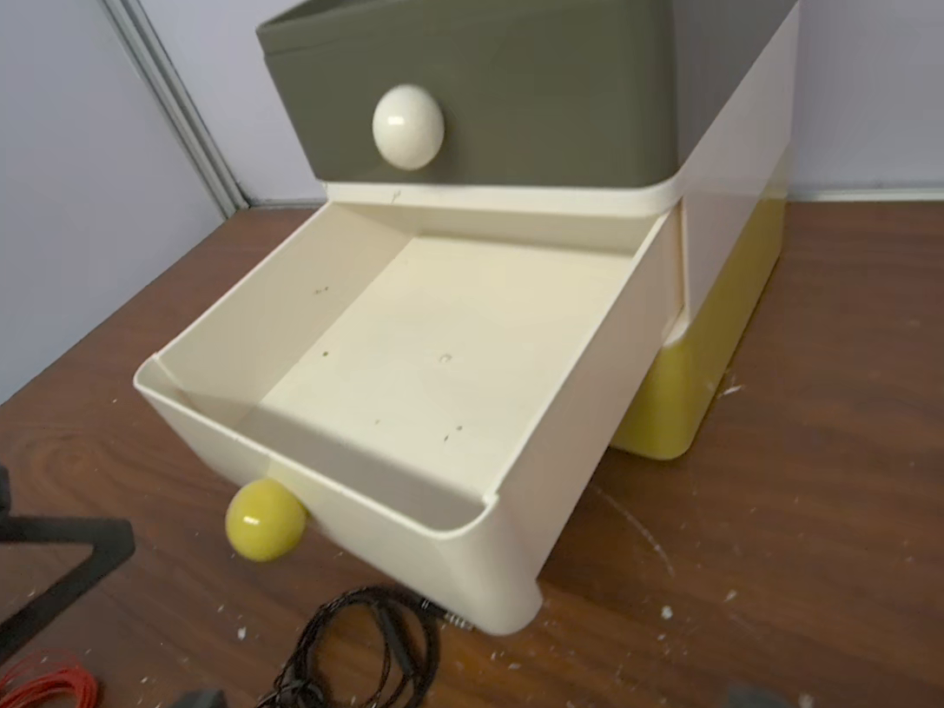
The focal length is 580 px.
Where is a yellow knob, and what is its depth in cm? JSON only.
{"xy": [263, 515], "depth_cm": 21.8}
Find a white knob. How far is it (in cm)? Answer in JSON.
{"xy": [408, 124], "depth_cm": 23.0}
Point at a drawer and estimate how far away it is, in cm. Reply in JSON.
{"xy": [414, 371], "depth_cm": 29.7}
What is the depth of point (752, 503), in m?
0.278
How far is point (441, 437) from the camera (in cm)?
26.2
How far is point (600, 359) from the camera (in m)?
0.207
